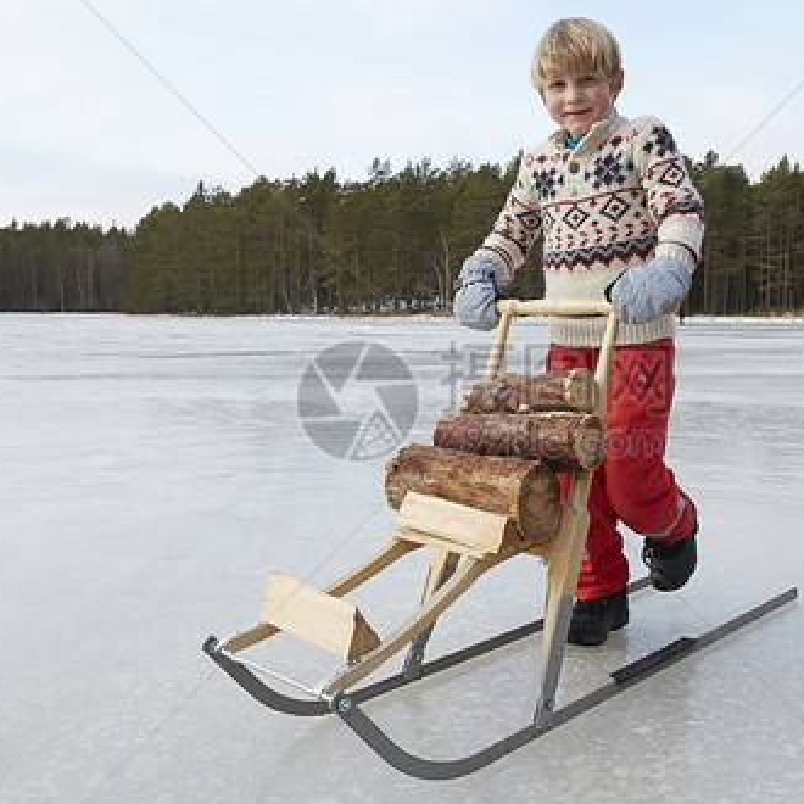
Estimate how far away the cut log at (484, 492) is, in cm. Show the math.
Edge pixels: (387, 462), (558, 513)
Actual size ≈ 39.4 cm
Apparent size = √((558 − 387)² + (513 − 462)²) = 178 px
Focal length ≈ 910 px
Distance = focal length × actual size ÷ apparent size = 910 × 39.4 ÷ 178 = 201.4 cm
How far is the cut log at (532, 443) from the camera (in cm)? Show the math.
Edge pixels: (432, 442), (607, 442)
Actual size ≈ 38.8 cm
Apparent size = 607 − 432 = 175 px
Distance = focal length × actual size ÷ apparent size = 910 × 38.8 ÷ 175 = 201.8 cm
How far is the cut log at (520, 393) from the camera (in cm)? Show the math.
Edge pixels: (462, 394), (598, 394)
Actual size ≈ 31.1 cm
Apparent size = 598 − 462 = 136 px
Distance = focal length × actual size ÷ apparent size = 910 × 31.1 ÷ 136 = 208.1 cm
